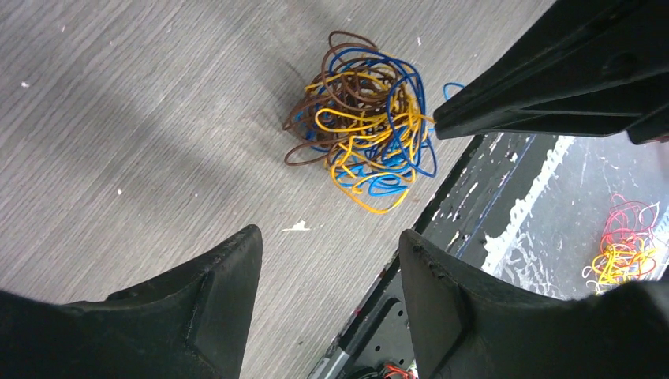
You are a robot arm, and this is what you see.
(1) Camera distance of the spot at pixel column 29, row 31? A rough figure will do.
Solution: 18 cm
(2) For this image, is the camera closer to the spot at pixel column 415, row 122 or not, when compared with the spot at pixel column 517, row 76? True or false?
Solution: false
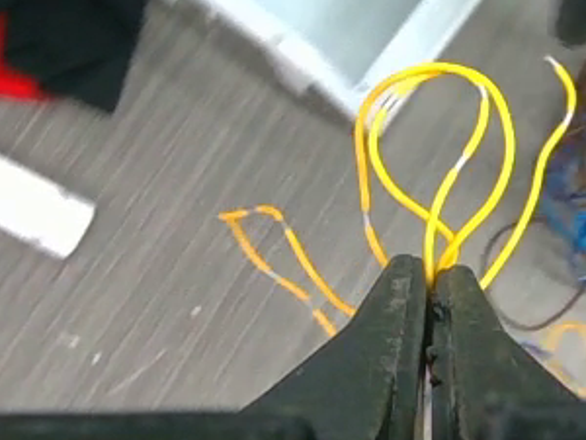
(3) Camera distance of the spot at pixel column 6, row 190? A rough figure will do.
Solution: 46 cm
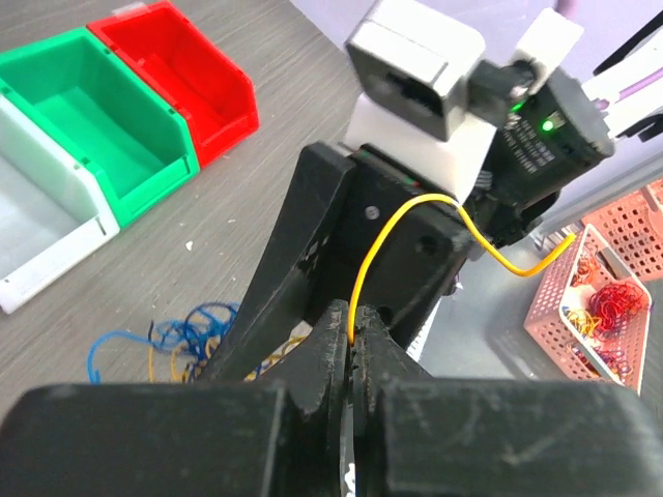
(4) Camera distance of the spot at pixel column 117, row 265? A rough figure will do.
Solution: 47 cm
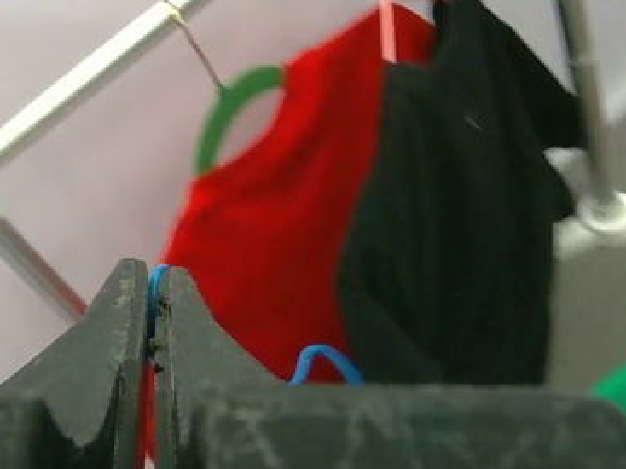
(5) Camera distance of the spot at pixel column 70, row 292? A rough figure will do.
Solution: 50 cm
